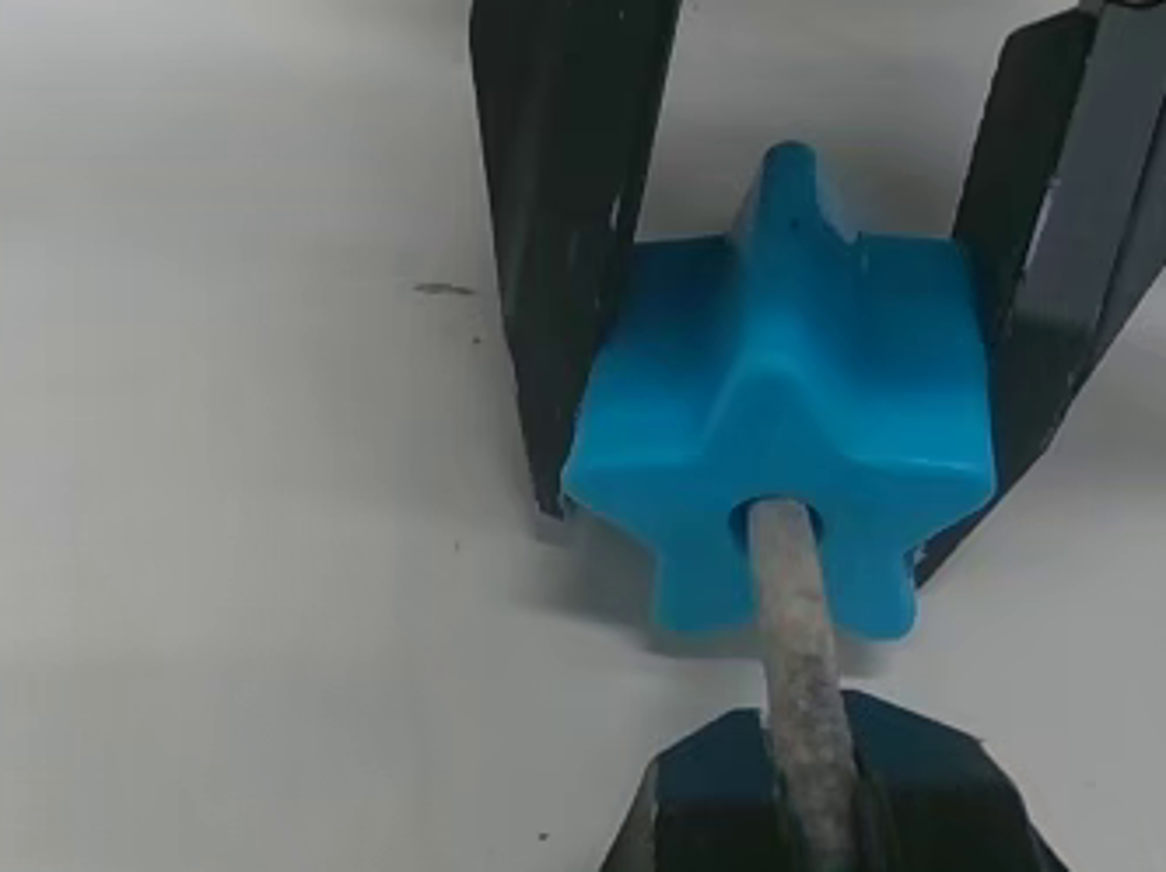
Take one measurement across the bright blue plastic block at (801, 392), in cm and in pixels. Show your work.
True size ≈ 3.8 cm
Opposite edges: (662, 621), (896, 239)
Size in the image = √((896 - 662)² + (621 - 239)²) = 448 px
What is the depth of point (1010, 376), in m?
0.112
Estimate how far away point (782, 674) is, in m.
0.093
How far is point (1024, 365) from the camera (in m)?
0.112
